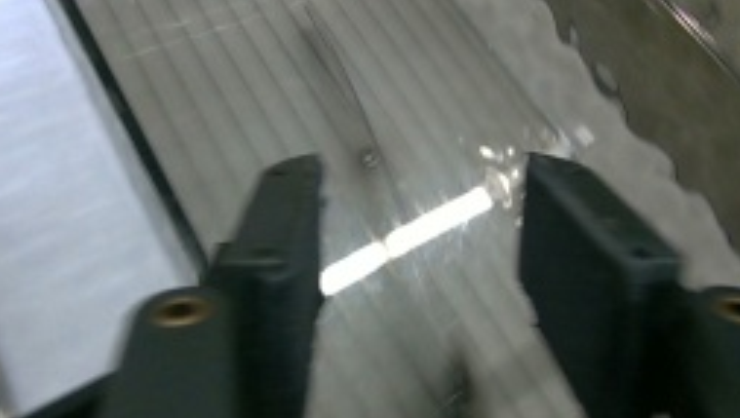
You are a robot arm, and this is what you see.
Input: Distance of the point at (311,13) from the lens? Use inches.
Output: 9.8 inches.
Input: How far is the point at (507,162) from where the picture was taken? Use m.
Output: 0.237 meters.
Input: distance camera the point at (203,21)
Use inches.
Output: 9.4 inches.
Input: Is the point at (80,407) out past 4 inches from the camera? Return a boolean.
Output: False
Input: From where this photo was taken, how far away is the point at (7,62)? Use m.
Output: 0.220 meters.
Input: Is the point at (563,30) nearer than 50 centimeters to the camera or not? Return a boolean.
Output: True
